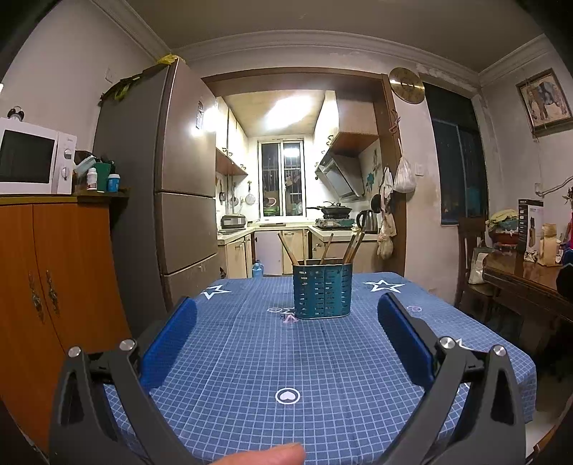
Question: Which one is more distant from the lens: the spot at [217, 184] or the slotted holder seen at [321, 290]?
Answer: The spot at [217, 184]

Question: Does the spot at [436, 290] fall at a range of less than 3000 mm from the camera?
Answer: Yes

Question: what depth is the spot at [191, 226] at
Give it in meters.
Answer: 1.027 m

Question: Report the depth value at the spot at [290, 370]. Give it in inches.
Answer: 13.0 in

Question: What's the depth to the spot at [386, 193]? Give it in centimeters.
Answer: 151.0 cm

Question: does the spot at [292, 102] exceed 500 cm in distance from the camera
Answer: No

